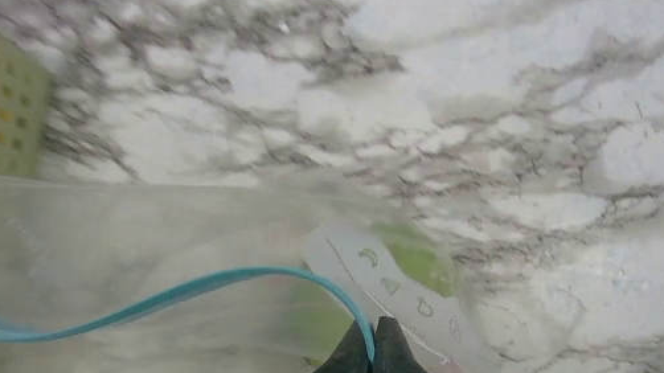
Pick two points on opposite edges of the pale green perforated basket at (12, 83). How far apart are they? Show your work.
Physical size ≈ 8.2 cm
Opposite edges: (11, 42), (11, 175)
Size in the image = 175 − 42 = 133 px
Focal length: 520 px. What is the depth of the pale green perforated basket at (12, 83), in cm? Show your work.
Distance from the camera = focal length × physical size ÷ size in the image = 520 × 8.2 ÷ 133 = 32.1 cm
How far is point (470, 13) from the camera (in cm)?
35.7
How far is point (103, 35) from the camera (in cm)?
36.7
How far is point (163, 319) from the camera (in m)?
0.352
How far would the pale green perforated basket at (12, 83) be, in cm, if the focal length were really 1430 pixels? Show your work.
Distance from the camera = focal length × physical size ÷ size in the image = 1430 × 8.2 ÷ 133 = 88.2 cm
